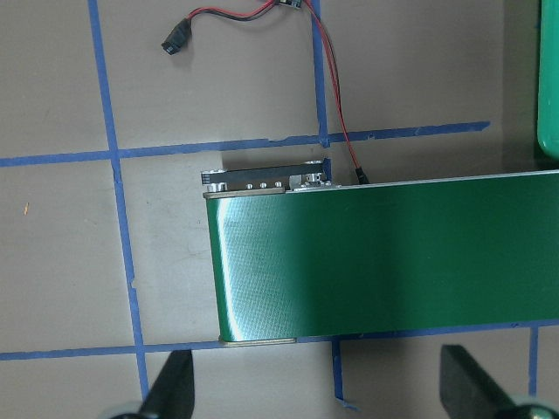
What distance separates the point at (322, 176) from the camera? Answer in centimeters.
42.5
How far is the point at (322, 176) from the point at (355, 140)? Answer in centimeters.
6.5
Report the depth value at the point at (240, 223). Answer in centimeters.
39.8
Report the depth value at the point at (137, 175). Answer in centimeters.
46.4
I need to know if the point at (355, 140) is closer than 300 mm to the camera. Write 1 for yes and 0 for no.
0
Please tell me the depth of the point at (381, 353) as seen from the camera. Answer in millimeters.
493
